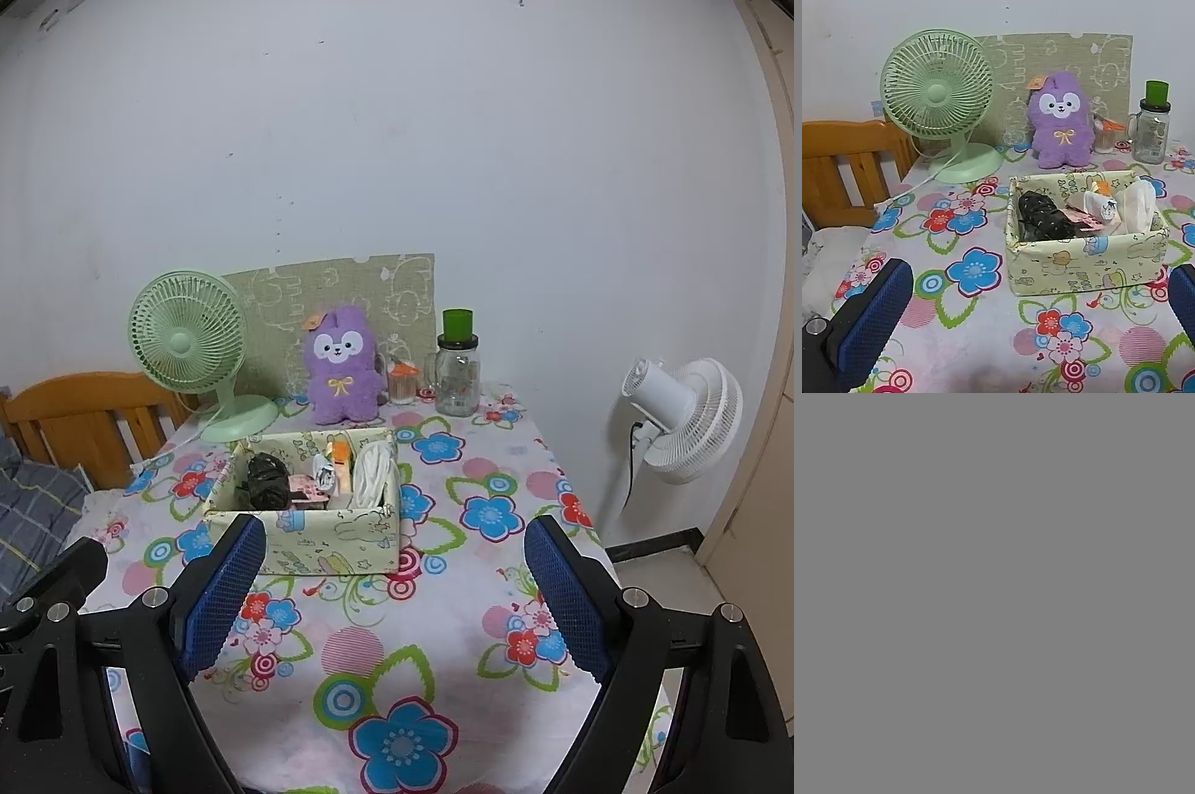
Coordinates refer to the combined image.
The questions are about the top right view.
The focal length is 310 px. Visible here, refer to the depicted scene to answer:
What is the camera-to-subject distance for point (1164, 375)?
263 millimetres

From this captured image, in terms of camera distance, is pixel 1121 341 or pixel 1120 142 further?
pixel 1120 142

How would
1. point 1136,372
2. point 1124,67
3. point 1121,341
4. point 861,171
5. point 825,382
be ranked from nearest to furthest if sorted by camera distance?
point 825,382, point 1136,372, point 1121,341, point 1124,67, point 861,171

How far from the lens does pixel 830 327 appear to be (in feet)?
0.25

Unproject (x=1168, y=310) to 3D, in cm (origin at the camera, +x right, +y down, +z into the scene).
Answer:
(21.4, 15.3, 33.4)

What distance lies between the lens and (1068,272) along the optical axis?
1.169 ft

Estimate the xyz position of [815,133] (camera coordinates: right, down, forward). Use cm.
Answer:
(-55.9, -17.6, 79.5)

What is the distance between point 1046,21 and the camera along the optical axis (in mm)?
623

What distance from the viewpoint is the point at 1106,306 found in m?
0.36

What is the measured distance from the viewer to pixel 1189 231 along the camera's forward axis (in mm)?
446

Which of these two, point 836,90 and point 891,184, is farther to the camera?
point 891,184

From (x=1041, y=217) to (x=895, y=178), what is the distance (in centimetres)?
61.3

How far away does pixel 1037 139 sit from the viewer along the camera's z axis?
2.190ft

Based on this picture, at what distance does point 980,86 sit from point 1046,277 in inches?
13.90

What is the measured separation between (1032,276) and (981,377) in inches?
5.42

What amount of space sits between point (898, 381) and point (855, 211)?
74.9cm

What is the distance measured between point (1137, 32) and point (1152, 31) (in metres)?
0.04

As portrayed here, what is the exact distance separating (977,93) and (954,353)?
0.43m

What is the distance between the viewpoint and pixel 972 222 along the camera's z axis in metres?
0.54

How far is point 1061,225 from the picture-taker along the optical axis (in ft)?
1.22

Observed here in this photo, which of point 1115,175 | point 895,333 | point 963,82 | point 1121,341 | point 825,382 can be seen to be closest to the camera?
point 825,382

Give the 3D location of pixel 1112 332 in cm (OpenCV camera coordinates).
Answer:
(13.3, 16.7, 32.9)

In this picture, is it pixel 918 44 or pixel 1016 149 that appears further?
pixel 1016 149
